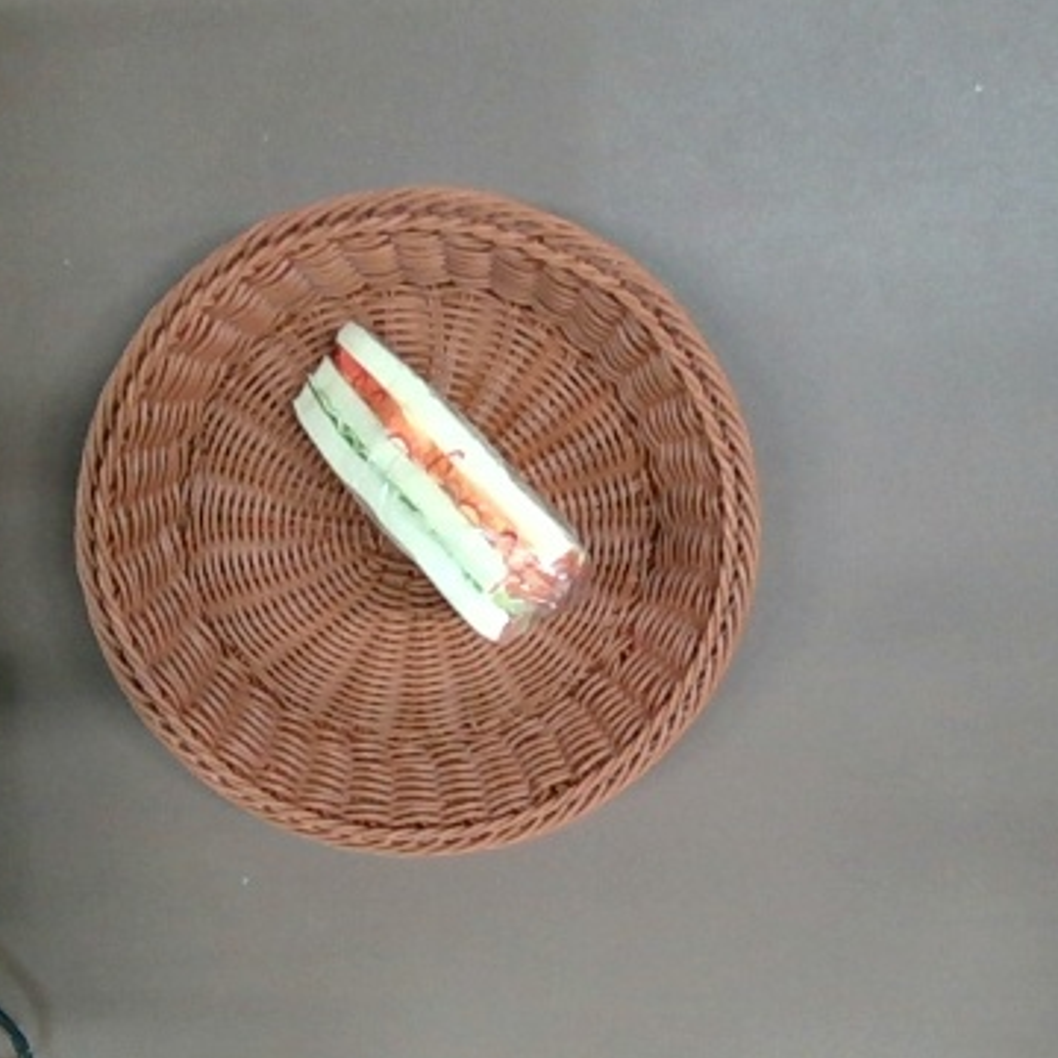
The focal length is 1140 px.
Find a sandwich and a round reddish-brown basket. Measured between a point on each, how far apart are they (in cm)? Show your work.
Sandwich: at (433, 477), depth ≈ 43.6 cm
Round reddish-brown basket: at (195, 639), depth ≈ 53.7 cm
Difference across the image ≈ 12.7 cm
Depth difference = 53.7 − 43.6 = 10.1 cm
Total distance = √(difference across the image² + depth difference²) = √(12.7² + 10.1²) = 16.2 cm
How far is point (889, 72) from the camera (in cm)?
48.1
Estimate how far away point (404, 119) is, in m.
0.485
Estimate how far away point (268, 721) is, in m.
0.551
